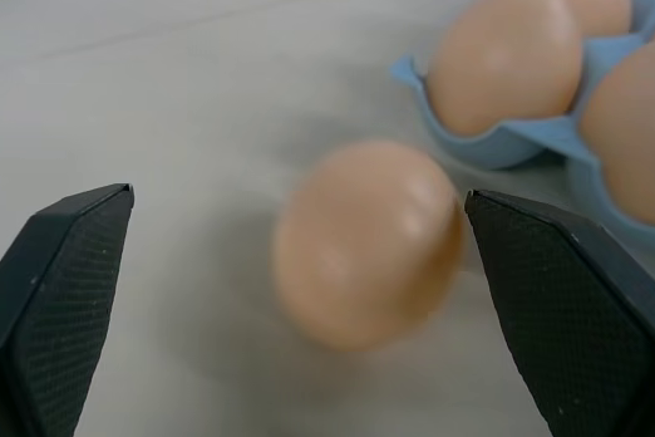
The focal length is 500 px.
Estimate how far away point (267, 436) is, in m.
0.098
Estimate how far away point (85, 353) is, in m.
0.075
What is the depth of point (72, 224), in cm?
7.2
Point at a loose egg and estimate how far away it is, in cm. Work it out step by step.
Location: (369, 242)
Endpoints: (294, 320), (443, 171)
Size in the image = √((443 − 294)² + (320 − 171)²) = 211 px
Actual size ≈ 4.4 cm
Distance from the camera = focal length × actual size / size in the image = 500 × 4.4 / 211 = 10.4 cm
